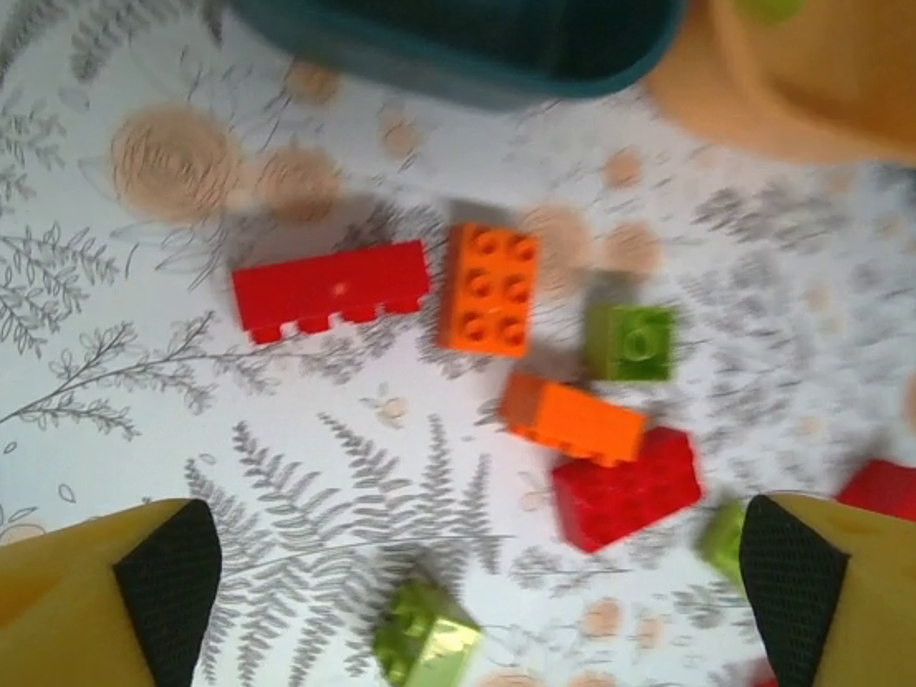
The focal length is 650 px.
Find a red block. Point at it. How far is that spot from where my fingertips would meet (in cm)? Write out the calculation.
Where the fingertips would meet: at (478, 526), depth ≈ 9.4 cm
Red block: at (626, 490), depth ≈ 26.4 cm
Forward = object depth − fingertip depth = 26.4 − 9.4 = 17.0 cm
Right of the fingertips ≈ 6.4 cm
Down from the fingertips ≈ 4.8 cm
Distance = √(forward² + right² + down²) = √(17.0² + 6.4² + 4.8²) = 18.8 cm
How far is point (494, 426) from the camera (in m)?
0.26
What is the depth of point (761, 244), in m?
0.32
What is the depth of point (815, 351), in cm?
33.5
